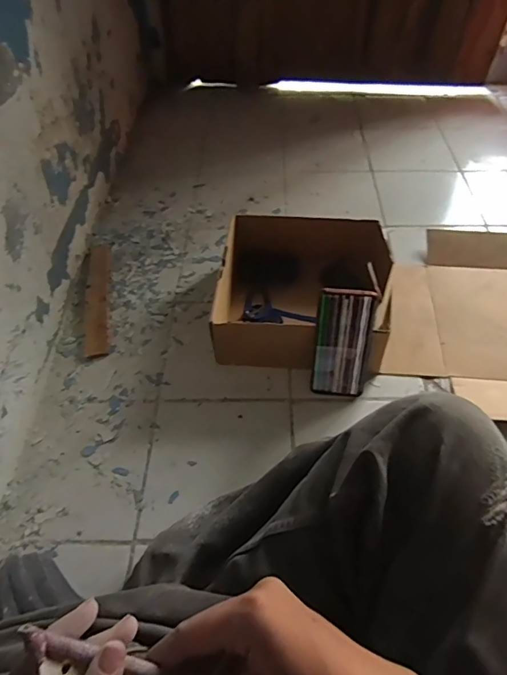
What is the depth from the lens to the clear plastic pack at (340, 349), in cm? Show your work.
Edges: (350, 289), (337, 396)
Actual span across the view ≈ 15.1 cm
Span in the image = √((350 − 337)² + (396 − 289)²) = 108 px
Focal length ≈ 460 px
Distance = focal length × actual span ÷ span in the image = 460 × 15.1 ÷ 108 = 64.3 cm
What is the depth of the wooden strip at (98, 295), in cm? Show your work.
Edges: (98, 245), (96, 358)
Actual span across the view ≈ 20.2 cm
Span in the image = √((98 − 96)² + (358 − 245)²) = 113 px
Distance = focal length × actual span ÷ span in the image = 460 × 20.2 ÷ 113 = 82.2 cm
